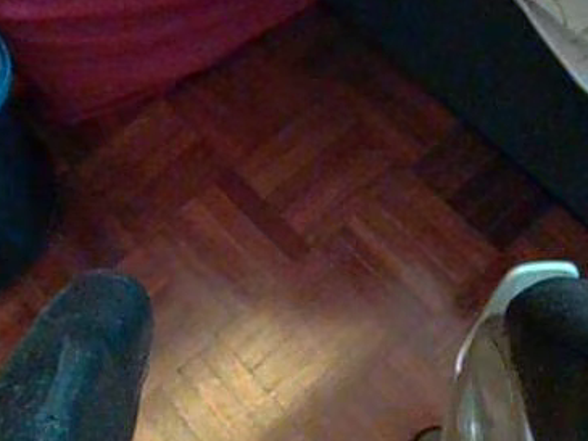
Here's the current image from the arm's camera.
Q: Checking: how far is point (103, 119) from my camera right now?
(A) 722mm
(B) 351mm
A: (A)
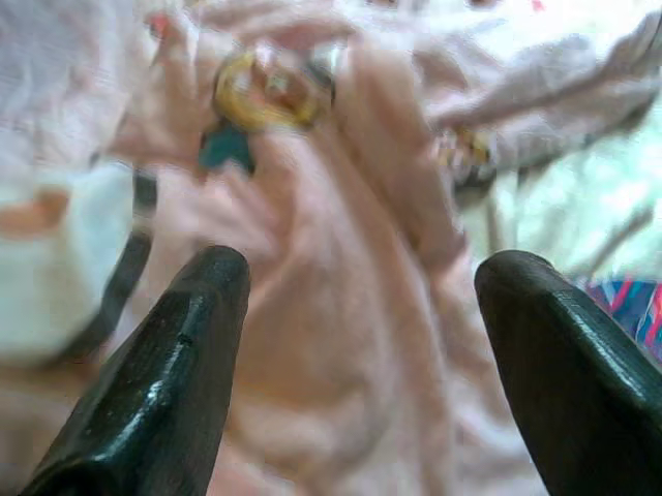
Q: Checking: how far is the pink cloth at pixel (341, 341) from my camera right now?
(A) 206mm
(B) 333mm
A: (A)
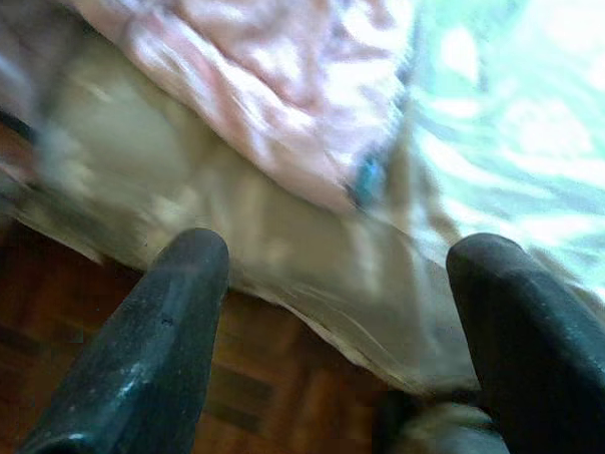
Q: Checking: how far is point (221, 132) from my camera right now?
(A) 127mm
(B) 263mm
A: (B)
